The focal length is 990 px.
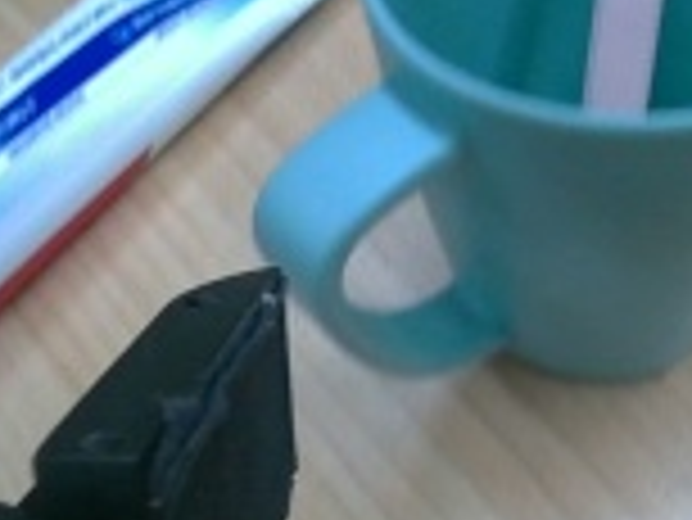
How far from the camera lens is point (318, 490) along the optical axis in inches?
8.34

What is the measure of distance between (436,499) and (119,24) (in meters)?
0.14

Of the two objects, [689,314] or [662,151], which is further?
[689,314]

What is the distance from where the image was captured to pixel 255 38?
26.8 centimetres

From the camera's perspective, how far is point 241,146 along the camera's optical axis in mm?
264

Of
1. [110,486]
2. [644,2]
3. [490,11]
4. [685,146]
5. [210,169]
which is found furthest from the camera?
[210,169]

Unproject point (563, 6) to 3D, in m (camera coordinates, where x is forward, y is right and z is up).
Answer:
(0.206, 0.047, 0.054)

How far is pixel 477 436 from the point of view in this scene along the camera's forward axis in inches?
8.31

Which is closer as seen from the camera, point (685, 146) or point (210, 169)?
point (685, 146)

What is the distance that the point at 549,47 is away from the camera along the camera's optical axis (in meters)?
0.21

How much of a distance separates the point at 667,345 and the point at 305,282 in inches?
3.44

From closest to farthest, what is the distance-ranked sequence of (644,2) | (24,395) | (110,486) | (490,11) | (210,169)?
1. (110,486)
2. (644,2)
3. (490,11)
4. (24,395)
5. (210,169)

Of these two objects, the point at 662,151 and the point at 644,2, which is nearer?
the point at 662,151

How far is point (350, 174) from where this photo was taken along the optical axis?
0.14m

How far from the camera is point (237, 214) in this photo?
0.829ft

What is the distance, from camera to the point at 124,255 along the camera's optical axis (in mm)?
253

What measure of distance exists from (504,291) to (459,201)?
1.16 inches

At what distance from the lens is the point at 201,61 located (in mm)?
260

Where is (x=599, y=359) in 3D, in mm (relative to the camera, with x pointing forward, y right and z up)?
(200, 53, -21)

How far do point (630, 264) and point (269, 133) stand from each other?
130mm

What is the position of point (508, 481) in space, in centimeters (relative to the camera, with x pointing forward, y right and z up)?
(20.5, 3.5, -4.7)

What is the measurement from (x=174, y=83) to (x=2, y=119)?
1.58 inches

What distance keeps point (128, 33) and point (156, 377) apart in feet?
0.63
